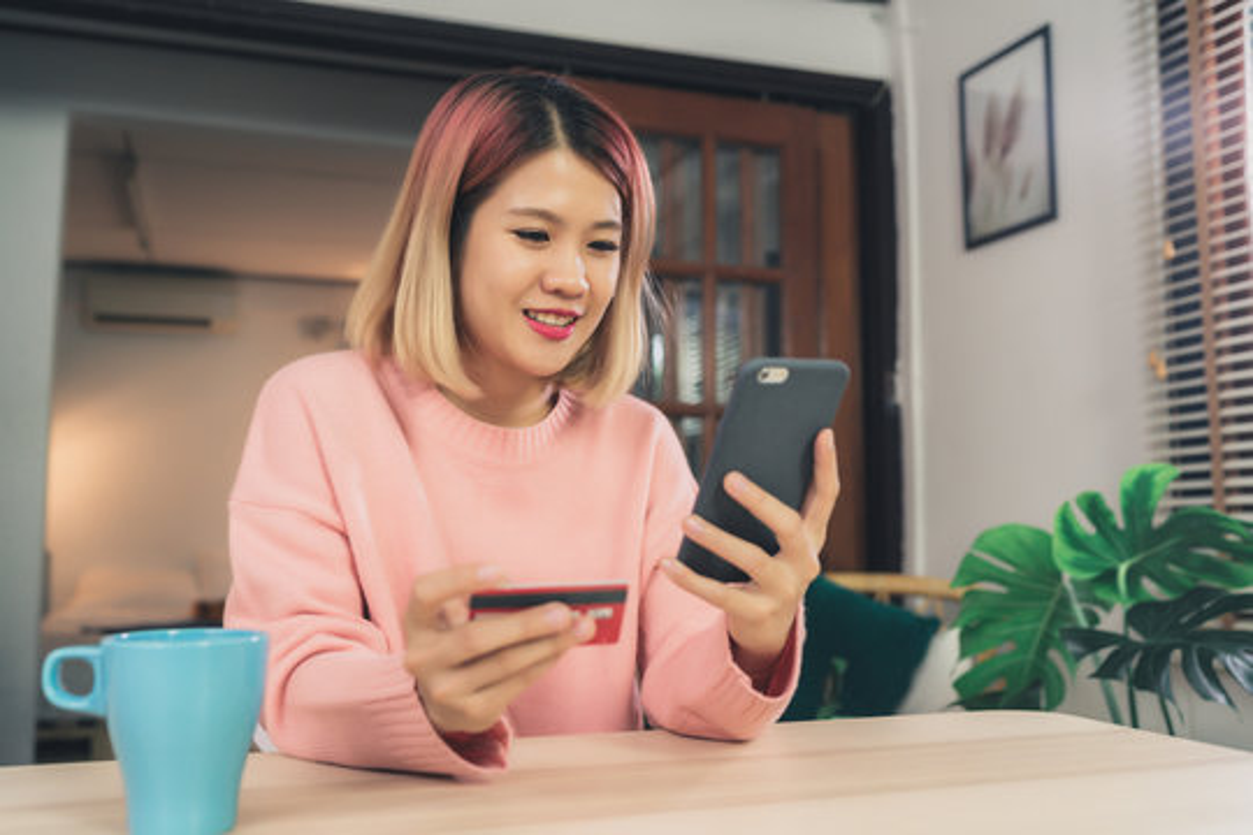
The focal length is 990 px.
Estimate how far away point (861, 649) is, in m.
1.824
